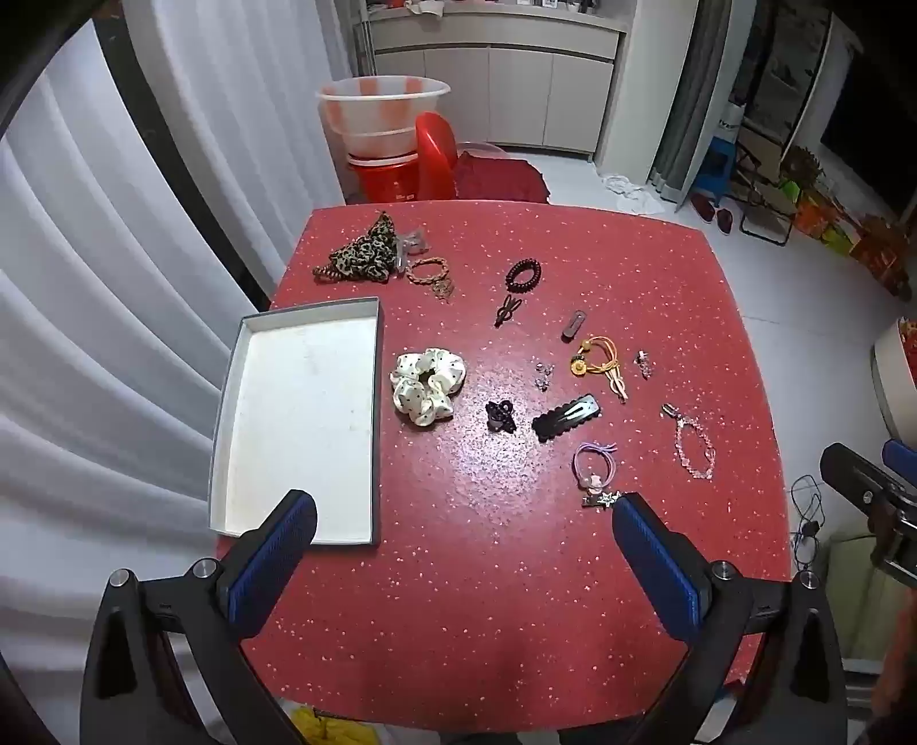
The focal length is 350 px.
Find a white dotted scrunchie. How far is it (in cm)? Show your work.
Pixel: (424, 402)
Edges: (390, 373), (451, 394)
Span in pixels = √((451 - 390)² + (394 - 373)²) = 65 px
Actual span ≈ 7.2 cm
Distance = focal length × actual span / span in pixels = 350 × 7.2 / 65 = 38.8 cm
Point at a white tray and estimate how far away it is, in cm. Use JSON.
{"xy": [297, 423], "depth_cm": 39.3}
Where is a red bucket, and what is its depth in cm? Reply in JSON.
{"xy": [387, 179], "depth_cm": 113.4}
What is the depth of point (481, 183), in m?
0.977
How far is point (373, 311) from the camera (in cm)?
44.5
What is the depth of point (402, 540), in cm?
34.1
